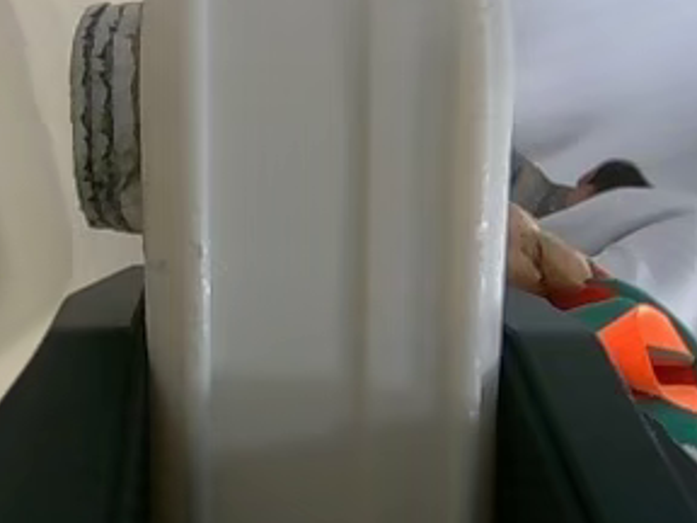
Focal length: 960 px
the point at [173, 456] camera range = 0.07 metres
distance between the point at [446, 393] and the point at [1, 8] = 0.24 metres
the point at [446, 393] depth estimate = 0.07 metres
farther target (the point at [1, 8], the point at [260, 403]) = The point at [1, 8]
depth reading for the point at [165, 424] = 0.07 metres
depth to the point at [165, 480] = 0.07 metres
depth reading for the point at [71, 337] = 0.07 metres
